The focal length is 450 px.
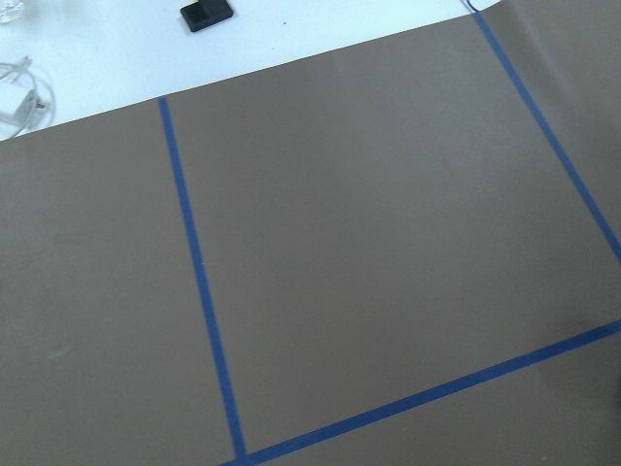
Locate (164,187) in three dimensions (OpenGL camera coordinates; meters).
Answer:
(-0.155, 0.050, -0.479)

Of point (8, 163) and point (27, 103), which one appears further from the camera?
point (27, 103)

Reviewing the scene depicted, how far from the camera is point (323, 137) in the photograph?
49.9 centimetres

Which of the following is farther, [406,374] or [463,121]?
[463,121]

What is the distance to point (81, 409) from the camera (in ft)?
1.32

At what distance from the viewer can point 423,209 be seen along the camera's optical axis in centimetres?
46.8

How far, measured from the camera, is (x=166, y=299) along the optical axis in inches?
17.18

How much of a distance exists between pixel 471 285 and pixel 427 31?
0.32 meters

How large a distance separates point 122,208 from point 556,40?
541 millimetres

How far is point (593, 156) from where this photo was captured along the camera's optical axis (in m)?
0.49

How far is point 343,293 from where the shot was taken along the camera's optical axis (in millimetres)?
437

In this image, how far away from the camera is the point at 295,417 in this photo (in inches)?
15.69

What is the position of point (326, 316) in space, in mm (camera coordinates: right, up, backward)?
(15, -77, -430)

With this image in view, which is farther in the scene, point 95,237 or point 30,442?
point 95,237

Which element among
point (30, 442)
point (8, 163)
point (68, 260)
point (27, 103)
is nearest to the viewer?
point (30, 442)

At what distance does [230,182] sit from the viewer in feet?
1.58

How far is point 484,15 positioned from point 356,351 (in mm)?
442

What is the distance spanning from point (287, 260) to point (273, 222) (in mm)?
44

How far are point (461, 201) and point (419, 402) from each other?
0.21m

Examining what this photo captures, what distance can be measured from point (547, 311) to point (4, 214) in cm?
55.6

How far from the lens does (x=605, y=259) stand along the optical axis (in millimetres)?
447

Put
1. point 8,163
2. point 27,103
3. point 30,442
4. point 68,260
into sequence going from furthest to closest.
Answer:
point 27,103
point 8,163
point 68,260
point 30,442

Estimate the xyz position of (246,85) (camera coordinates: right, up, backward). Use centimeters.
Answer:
(-7.4, 17.3, -52.4)
